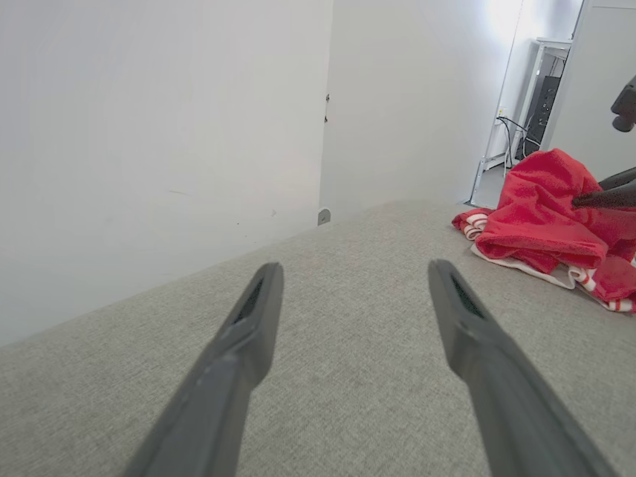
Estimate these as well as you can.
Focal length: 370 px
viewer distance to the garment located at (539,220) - 33.2 cm
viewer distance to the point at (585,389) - 19.2 cm
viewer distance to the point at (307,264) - 31.0 cm
